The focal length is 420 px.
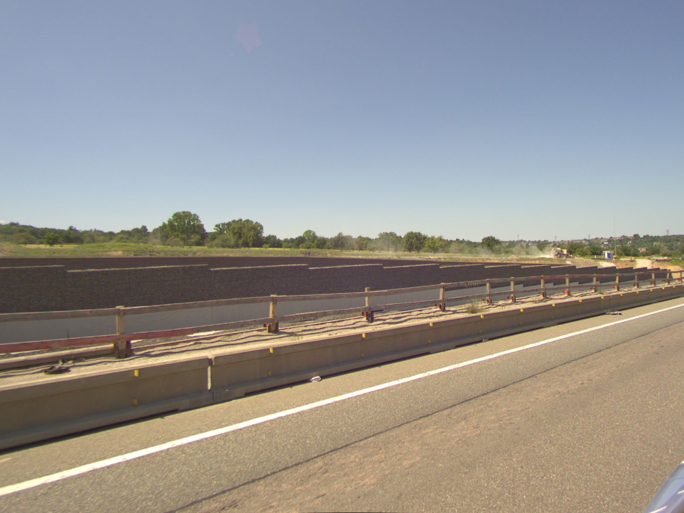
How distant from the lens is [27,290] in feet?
94.2

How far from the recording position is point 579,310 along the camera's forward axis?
1072cm

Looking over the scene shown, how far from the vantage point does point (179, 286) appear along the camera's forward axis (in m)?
34.6

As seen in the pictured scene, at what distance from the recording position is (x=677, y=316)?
411 inches

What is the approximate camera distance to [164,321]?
110ft

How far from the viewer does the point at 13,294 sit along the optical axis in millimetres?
28312

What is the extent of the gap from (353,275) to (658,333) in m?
37.7

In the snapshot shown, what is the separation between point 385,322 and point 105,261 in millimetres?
71413

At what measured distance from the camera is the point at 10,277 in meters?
28.2

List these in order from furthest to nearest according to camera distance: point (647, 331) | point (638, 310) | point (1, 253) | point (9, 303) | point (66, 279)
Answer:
point (1, 253), point (66, 279), point (9, 303), point (638, 310), point (647, 331)

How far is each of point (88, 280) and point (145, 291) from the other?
3.87 meters

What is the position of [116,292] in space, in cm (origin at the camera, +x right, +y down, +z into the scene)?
(-1663, 254, 3185)

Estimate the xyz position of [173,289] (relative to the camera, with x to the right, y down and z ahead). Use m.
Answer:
(-13.40, 2.51, 34.27)

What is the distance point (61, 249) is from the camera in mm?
77213

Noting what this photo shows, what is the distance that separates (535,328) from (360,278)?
121ft

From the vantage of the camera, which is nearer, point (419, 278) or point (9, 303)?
point (9, 303)

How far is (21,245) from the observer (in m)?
75.3

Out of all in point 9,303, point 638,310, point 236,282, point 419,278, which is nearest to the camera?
point 638,310

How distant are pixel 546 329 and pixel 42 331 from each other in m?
31.6

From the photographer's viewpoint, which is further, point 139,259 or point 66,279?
point 139,259

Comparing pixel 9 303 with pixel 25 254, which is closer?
pixel 9 303

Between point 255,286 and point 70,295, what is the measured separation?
45.7ft

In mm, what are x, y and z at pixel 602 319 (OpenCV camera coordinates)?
(6402, 1479, 10268)
